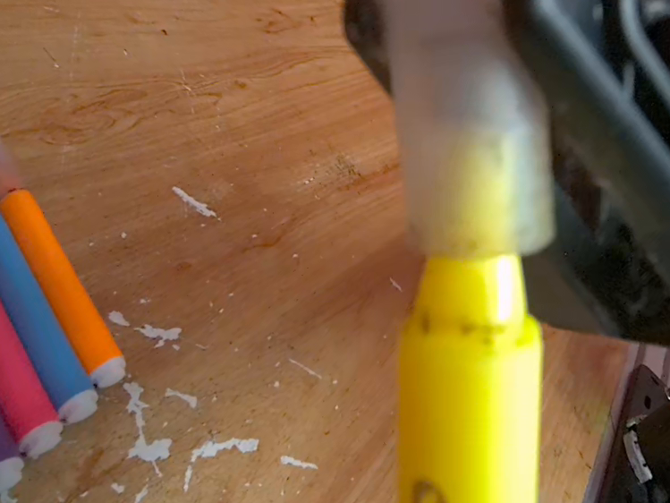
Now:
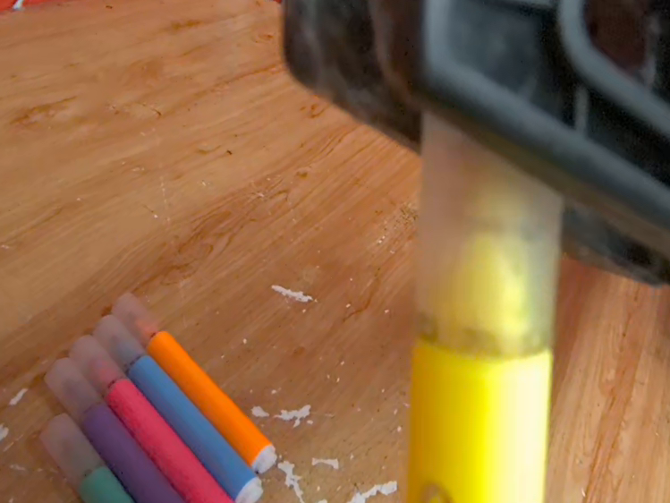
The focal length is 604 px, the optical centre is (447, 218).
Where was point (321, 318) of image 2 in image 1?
[220, 239]
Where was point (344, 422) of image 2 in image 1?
[216, 359]
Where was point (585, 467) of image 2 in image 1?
hidden
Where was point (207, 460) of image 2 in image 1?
[36, 354]
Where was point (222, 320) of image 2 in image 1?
[103, 205]
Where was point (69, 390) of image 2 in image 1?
out of view
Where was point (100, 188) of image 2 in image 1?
out of view
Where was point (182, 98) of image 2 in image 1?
out of view
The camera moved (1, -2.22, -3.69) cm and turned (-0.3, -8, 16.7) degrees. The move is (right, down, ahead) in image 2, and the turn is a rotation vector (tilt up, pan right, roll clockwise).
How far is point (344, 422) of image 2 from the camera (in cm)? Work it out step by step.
In image 1: (216, 359)
Lens distortion: small, but non-square pixels can throw off triangulation
Estimated depth ≈ 35.1 cm
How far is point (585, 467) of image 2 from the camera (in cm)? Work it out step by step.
In image 1: hidden, so can't triangulate
Estimated depth ≈ 37.5 cm
